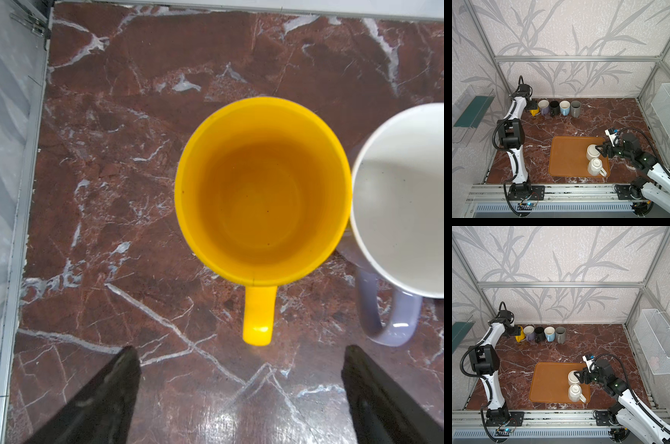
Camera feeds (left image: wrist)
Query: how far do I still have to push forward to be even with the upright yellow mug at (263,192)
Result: 5.2 in
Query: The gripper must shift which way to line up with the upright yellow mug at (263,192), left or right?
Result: right
